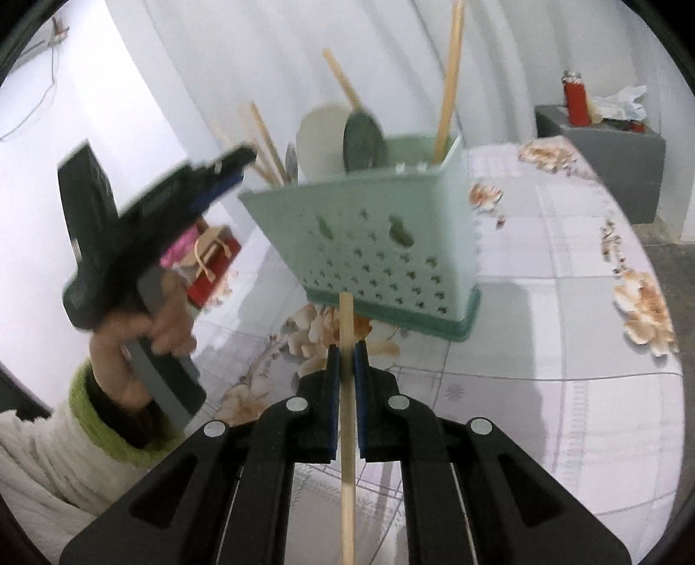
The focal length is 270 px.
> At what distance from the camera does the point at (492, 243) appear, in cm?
around 25.8 centimetres
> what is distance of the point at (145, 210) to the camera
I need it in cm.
around 12.5 centimetres
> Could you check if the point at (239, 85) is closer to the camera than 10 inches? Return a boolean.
false
